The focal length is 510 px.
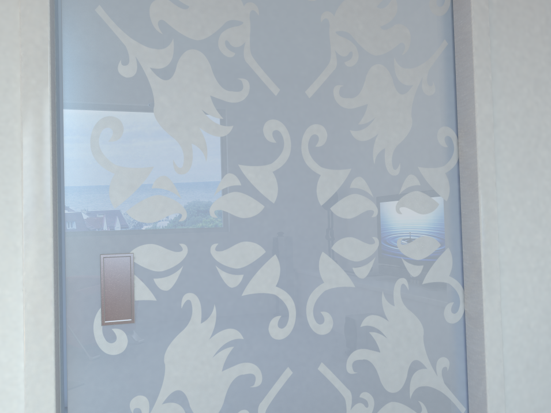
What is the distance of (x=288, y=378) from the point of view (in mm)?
1743

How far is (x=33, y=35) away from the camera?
57.1 inches

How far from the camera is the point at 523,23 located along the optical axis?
78.3 inches

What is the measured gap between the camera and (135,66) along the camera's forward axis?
1637 millimetres

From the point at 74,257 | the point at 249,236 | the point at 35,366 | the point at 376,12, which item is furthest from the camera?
the point at 376,12

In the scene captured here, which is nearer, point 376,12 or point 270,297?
point 270,297

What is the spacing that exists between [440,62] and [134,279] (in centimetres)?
139

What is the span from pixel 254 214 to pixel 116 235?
1.48ft

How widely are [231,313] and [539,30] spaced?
5.31ft

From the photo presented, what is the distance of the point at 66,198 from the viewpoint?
1.56m

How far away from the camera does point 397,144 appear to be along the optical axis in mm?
1906

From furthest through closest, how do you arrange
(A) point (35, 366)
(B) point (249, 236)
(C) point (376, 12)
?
(C) point (376, 12)
(B) point (249, 236)
(A) point (35, 366)

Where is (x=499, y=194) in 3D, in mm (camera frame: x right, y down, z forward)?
(844, -45, 1922)

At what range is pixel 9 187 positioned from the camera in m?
1.43

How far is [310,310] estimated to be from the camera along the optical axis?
1.78 m

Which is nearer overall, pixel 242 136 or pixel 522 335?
pixel 242 136

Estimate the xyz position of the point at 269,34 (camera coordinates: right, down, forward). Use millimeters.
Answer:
(-20, -594, 1775)

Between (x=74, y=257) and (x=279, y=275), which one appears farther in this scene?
(x=279, y=275)

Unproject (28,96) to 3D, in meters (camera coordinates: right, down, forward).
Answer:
(-0.69, -0.31, 1.44)

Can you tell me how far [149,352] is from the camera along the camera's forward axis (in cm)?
161

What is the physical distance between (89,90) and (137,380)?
91 centimetres

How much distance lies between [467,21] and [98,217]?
1.50 meters

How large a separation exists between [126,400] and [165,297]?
1.09 ft
